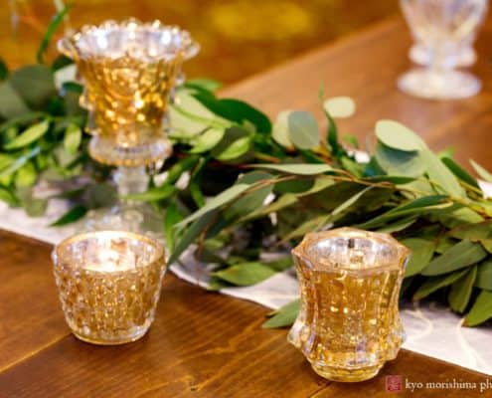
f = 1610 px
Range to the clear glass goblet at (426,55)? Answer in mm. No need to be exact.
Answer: About 1538 mm.
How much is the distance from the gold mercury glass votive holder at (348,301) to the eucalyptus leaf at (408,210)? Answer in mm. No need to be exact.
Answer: About 102 mm.
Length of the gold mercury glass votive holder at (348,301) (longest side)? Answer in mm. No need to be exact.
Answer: About 86 mm.
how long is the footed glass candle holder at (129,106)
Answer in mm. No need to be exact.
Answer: About 140 mm.
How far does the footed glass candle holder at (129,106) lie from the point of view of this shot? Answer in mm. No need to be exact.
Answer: About 1069 mm.
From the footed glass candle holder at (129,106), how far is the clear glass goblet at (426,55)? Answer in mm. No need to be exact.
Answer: About 537 mm.
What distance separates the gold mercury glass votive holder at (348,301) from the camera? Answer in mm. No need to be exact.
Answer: About 893 mm.
